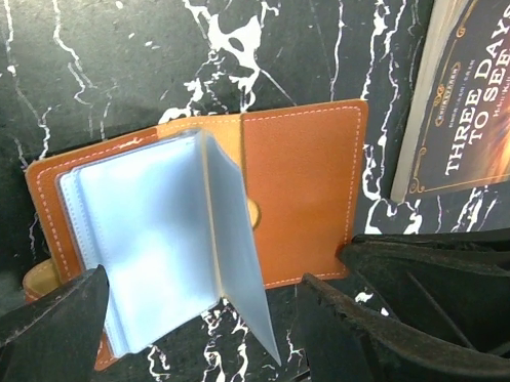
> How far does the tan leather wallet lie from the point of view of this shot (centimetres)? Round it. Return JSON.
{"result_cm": 19}
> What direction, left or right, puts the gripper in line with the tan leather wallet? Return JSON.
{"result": "right"}
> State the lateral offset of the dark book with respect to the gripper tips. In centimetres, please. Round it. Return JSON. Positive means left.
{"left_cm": -19}
